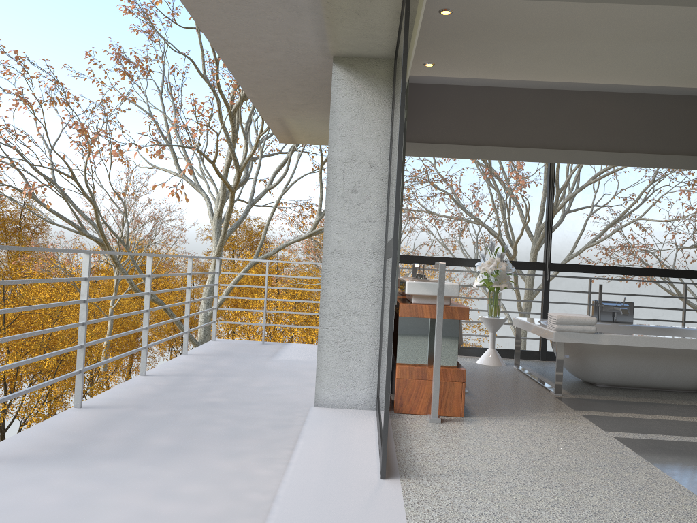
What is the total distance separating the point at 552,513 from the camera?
2398 millimetres

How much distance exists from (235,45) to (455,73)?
8.23ft

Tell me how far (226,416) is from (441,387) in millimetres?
1361

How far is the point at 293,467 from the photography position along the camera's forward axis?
9.08ft

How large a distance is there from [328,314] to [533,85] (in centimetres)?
406

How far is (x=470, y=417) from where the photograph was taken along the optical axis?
389 centimetres

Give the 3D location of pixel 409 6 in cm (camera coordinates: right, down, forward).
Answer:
(27, -112, 271)

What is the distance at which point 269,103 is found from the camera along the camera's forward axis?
5268 millimetres

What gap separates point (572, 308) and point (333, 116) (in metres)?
5.30

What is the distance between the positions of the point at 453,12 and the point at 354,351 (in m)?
2.50

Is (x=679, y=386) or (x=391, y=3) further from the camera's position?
(x=679, y=386)

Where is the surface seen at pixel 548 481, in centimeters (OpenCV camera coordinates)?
(91, 103, 276)

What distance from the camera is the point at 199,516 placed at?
219 cm

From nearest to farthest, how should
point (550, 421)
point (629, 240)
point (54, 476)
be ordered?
point (54, 476), point (550, 421), point (629, 240)

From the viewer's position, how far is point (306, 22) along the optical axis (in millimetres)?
3458

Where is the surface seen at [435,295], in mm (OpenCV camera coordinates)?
(570, 259, 3931)

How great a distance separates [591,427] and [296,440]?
1.92m

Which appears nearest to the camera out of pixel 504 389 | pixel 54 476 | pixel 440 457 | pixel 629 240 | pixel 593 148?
pixel 54 476

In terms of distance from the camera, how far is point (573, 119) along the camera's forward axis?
21.9 ft

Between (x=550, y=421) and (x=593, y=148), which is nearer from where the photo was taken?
(x=550, y=421)

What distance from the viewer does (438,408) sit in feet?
12.7

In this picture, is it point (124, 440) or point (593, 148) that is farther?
point (593, 148)

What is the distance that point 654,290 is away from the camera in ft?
26.6
